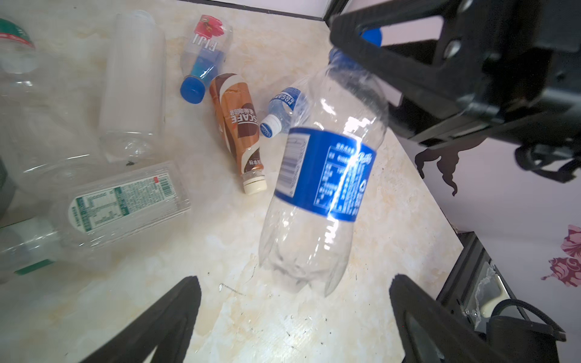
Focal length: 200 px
- How far must I push the gripper forward so the fingertips line up with the blue label at (327,161)? Answer in m.
- 0.036 meters
- After a 0.7 meters push forward along its pointing axis, is the end effector still shy of the blue-labelled bottle at (206,48)?
- No
- Is the blue-labelled bottle at (206,48) left or right of the robot hand?
- Left
- Give the vertical distance between the gripper's pointing direction and the blue-labelled bottle at (206,48) in the hand-mounted camera view. Answer in m.
- 0.107 meters up
- In the end effector's frame, what is the left/right and up/down move toward the blue label at (327,161)? Answer in m.
- 0.019 meters right and 0.045 meters up
